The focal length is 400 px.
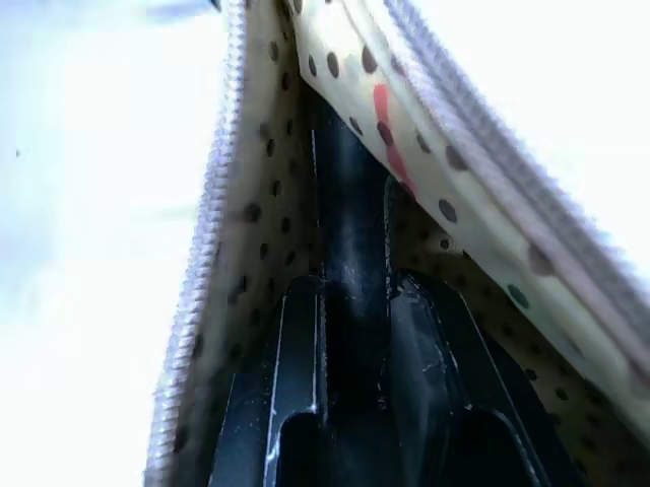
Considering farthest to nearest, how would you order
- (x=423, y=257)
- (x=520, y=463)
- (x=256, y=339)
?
(x=423, y=257) > (x=256, y=339) > (x=520, y=463)

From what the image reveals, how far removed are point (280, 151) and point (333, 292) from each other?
3.2 centimetres

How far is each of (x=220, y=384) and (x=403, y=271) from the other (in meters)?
0.045

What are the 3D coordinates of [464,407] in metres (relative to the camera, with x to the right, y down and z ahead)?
(0.021, 0.023, 0.057)

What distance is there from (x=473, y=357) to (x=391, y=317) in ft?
0.076

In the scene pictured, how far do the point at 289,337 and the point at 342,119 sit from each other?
1.65 inches

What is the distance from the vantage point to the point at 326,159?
85mm

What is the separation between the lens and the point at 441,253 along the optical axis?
0.356 ft

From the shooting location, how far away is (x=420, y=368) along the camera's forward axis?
0.063 m

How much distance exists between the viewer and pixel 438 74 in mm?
49

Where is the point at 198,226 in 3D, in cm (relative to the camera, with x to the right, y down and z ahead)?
(-1.7, -0.2, 5.6)

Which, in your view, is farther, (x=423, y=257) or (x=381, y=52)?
(x=423, y=257)

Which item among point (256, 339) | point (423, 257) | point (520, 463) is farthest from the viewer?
point (423, 257)

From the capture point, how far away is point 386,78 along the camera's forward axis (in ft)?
0.184

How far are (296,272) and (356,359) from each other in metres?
0.024

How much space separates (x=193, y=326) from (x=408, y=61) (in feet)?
0.152

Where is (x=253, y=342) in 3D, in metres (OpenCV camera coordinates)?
(-0.012, 0.018, 0.074)

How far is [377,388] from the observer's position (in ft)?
0.271

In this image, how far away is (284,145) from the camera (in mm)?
76

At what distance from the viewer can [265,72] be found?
6.5 centimetres

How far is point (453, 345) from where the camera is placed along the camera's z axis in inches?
2.54

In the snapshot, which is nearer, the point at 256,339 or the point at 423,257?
the point at 256,339

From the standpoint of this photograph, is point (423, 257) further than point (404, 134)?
Yes
